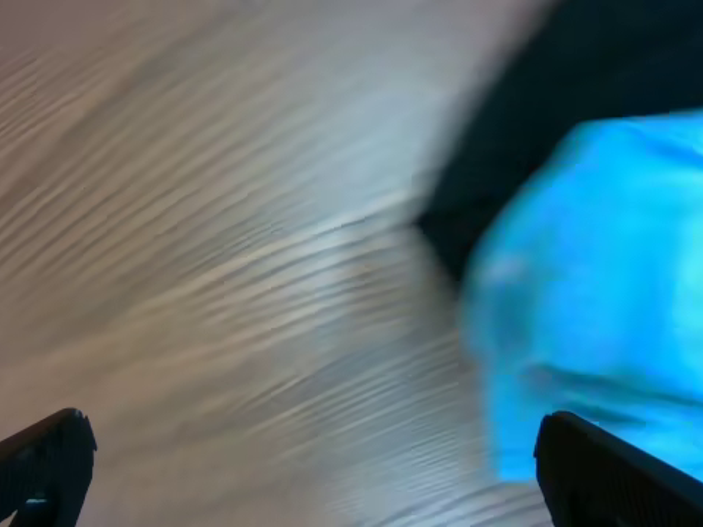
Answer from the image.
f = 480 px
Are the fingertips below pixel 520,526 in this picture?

No

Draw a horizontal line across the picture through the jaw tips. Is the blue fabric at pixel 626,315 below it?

No

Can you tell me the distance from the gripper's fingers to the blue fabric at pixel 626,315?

Approx. 180 millimeters

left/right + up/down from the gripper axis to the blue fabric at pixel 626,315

Right: 138 millimeters, down: 37 millimeters

